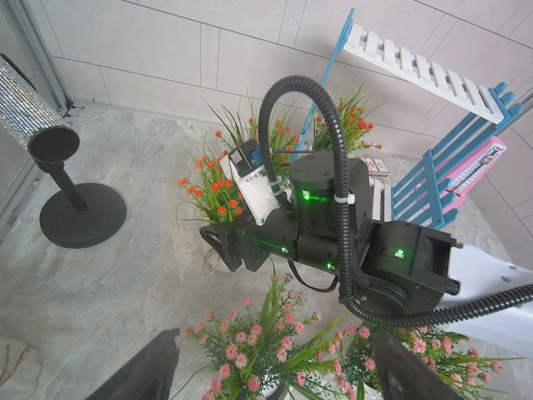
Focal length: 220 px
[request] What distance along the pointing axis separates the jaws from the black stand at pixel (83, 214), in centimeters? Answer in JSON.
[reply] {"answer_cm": 25.2}
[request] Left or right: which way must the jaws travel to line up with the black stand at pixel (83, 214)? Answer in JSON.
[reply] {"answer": "left"}
